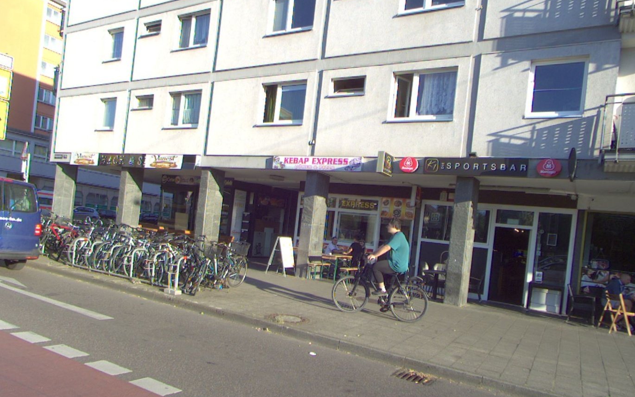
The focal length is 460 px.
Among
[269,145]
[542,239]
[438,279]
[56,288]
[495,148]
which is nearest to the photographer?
[56,288]

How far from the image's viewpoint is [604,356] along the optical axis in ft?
24.8

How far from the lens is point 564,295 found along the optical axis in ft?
39.3

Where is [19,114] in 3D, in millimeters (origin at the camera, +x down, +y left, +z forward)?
(-8352, 30931, 46990)

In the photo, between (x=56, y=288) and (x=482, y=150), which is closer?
(x=56, y=288)

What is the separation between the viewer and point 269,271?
14322mm

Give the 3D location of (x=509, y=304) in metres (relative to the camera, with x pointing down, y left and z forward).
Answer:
(2.86, -5.36, 12.87)

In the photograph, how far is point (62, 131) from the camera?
20.3 metres

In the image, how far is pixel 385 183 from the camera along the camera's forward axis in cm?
1467

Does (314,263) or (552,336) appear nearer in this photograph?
(552,336)

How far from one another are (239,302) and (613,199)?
9870 millimetres

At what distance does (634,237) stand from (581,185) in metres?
10.1

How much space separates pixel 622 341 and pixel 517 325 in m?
1.94

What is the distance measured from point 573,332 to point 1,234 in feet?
38.6

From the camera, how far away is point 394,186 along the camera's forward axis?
49.1 feet

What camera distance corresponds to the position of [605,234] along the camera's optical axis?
1925 centimetres

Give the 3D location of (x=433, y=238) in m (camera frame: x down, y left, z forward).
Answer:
(1.32, -3.90, 15.57)

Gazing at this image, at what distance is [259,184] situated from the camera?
18.9 metres

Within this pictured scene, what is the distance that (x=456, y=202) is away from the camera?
11.5 metres

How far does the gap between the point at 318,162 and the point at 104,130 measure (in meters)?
10.6

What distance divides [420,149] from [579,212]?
4.53 m

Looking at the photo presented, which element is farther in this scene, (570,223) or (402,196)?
(402,196)

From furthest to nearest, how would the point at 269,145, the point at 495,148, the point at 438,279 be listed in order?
1. the point at 269,145
2. the point at 438,279
3. the point at 495,148
